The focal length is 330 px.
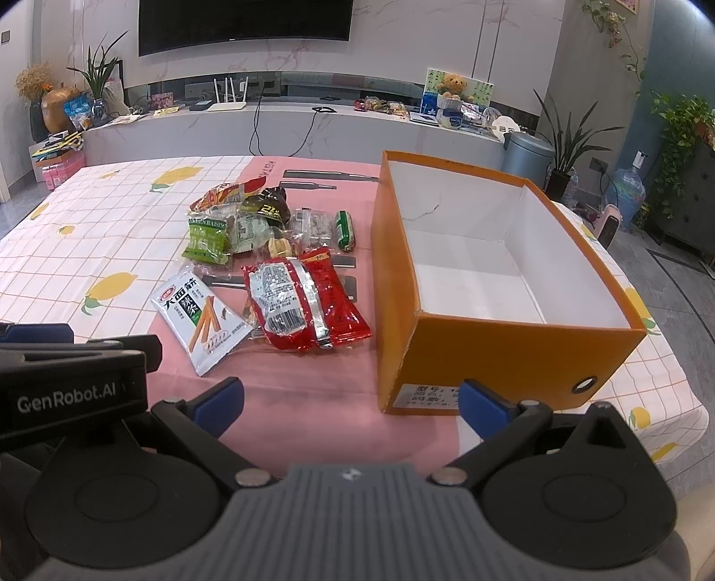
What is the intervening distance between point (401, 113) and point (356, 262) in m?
1.481

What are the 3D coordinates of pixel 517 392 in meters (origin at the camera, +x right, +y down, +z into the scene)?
(0.132, 0.073, 0.238)

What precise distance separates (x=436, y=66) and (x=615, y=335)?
1.786 meters

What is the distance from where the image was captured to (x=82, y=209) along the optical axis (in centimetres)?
45.1

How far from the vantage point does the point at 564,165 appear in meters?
1.568

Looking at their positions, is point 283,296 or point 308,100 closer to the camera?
point 283,296

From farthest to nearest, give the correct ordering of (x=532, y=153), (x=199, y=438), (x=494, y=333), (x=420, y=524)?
1. (x=532, y=153)
2. (x=494, y=333)
3. (x=199, y=438)
4. (x=420, y=524)

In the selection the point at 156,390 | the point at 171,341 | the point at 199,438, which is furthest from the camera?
the point at 171,341

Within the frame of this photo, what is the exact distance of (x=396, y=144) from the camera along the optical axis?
4.960 ft

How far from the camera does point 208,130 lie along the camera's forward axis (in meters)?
1.437

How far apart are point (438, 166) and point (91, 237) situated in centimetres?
51.7

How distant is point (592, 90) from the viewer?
134.6cm

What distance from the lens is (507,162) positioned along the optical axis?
142.3 cm

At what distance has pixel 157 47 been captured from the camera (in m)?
1.196

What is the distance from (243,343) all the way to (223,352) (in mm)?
27

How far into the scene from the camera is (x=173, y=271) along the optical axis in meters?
0.356

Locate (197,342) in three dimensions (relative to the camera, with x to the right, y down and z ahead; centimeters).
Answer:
(-13.8, 3.7, 27.5)

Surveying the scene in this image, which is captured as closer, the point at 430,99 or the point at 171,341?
the point at 171,341

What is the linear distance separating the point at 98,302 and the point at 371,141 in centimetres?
148.4

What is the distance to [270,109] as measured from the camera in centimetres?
140.8

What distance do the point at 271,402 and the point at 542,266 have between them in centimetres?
34.5

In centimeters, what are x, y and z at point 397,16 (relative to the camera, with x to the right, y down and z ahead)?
(22.5, -144.3, 123.1)
